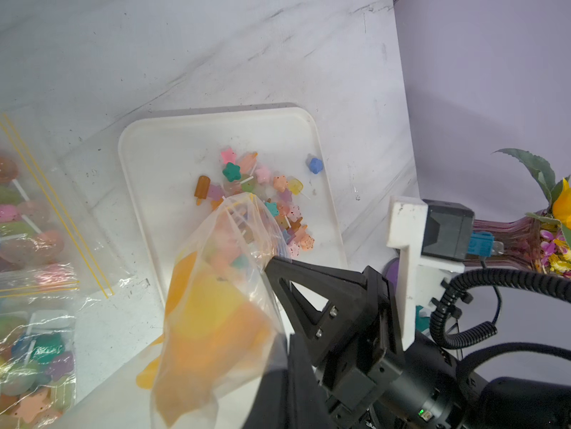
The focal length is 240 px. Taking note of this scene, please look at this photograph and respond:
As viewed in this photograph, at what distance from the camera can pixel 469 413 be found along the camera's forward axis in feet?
0.54

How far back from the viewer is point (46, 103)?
0.777ft

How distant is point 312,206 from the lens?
385 millimetres

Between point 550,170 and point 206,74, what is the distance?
480mm

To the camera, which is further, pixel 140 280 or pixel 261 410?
pixel 140 280

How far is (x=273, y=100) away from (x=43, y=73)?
25.0cm

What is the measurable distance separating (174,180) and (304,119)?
8.36 inches

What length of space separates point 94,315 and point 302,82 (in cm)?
39.3

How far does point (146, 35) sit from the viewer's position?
27.9cm

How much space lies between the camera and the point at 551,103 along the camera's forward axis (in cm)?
39.4

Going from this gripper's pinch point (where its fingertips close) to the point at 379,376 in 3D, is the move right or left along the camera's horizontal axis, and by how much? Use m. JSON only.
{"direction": "right", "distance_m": 0.056}

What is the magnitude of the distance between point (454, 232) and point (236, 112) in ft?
0.91

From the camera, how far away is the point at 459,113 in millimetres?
505

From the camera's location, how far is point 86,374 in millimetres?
245

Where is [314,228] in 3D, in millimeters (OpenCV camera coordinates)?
(47, 22, 386)

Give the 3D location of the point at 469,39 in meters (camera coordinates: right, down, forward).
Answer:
(0.369, -0.329, 0.465)

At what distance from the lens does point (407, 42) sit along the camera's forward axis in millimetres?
554

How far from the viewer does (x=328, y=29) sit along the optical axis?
0.42 meters

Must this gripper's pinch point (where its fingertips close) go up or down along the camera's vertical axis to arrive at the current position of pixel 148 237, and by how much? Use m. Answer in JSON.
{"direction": "up", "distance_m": 0.025}

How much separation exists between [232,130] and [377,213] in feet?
1.01

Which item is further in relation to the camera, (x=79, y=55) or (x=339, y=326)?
(x=79, y=55)

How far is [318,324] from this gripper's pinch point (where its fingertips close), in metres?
0.11

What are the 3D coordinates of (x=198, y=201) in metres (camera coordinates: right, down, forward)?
(-0.108, -0.015, 0.301)

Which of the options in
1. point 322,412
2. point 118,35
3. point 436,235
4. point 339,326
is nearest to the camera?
point 322,412

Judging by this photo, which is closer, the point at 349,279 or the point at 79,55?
the point at 349,279

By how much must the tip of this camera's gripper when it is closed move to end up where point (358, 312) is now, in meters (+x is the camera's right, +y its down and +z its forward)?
(0.050, 0.018, 0.079)

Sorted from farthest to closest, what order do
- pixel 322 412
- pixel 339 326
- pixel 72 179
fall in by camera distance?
pixel 72 179, pixel 339 326, pixel 322 412
